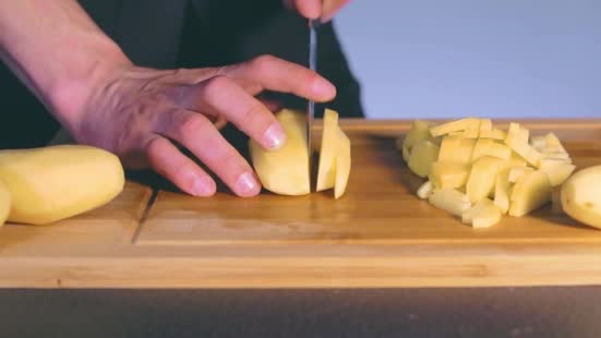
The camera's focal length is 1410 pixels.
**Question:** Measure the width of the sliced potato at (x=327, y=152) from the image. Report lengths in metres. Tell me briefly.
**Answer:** Somewhere near 0.011 meters.

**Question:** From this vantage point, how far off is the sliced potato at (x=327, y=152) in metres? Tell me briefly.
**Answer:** I'd say 0.979 meters.

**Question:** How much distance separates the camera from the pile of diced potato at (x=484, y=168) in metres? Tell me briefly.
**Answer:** It's roughly 0.961 meters from the lens.

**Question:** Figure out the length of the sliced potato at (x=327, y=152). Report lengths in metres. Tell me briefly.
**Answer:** It's about 0.056 meters long.

